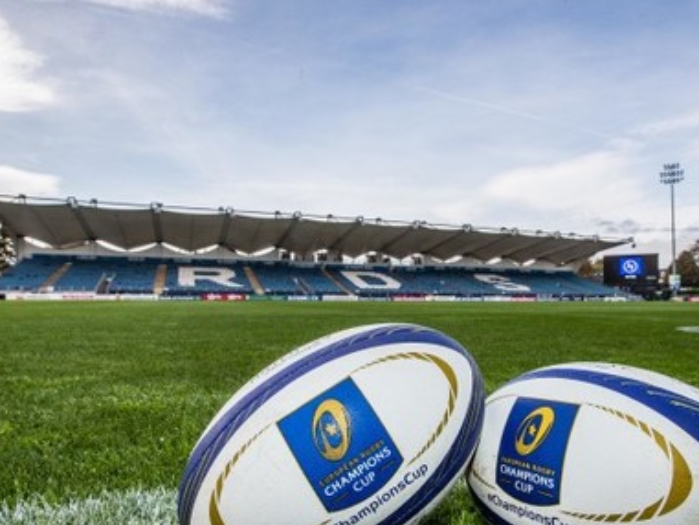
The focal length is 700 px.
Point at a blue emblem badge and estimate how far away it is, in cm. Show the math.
Location: (342, 446)
Opposite edges: (316, 397), (366, 498)
Size in the image = √((366 - 316)² + (498 - 397)²) = 113 px
Real size ≈ 9.1 cm
Distance from the camera = focal length · real size / size in the image = 700 · 9.1 / 113 = 56.4 cm
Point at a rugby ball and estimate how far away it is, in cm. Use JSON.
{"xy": [633, 485], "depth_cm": 56.3}
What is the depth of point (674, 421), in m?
0.567
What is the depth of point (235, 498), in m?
0.563
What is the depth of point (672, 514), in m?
0.561
